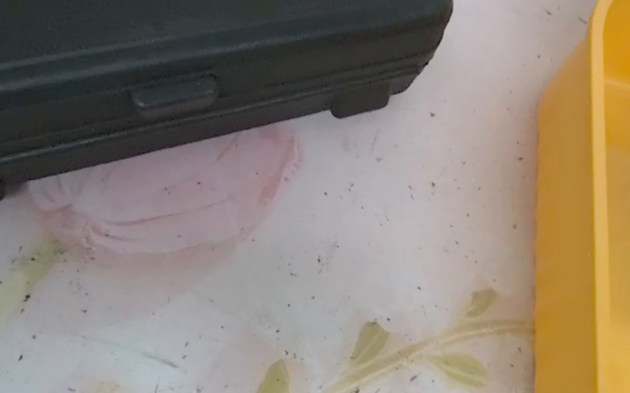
Input: The spot at (256, 85) — depth? Round it. Answer in a sentence.
Output: From where the picture was taken, the spot at (256, 85) is about 21cm away.
Input: Which one is closer up, the spot at (355, 158) or the spot at (5, 291)? Answer in a sentence.
Output: Measured from the camera, the closer of the spot at (355, 158) and the spot at (5, 291) is the spot at (5, 291).
Input: Tell me how far into the scene the spot at (616, 223) sits, measured from the camera. Round it. Answer in a sentence.
Output: From the viewpoint of this photo, the spot at (616, 223) is 26cm away.
Input: Estimate the camera's range to the spot at (24, 263). Round it. Answer in a sentence.
Output: The camera depth at the spot at (24, 263) is 22cm.
Input: Give me the depth of the spot at (67, 388). Round it. Answer in a sentence.
Output: The spot at (67, 388) has a depth from the camera of 20cm.
Input: Determine whether the spot at (32, 53) is positioned at a distance of less than 43cm from the camera.
Output: Yes
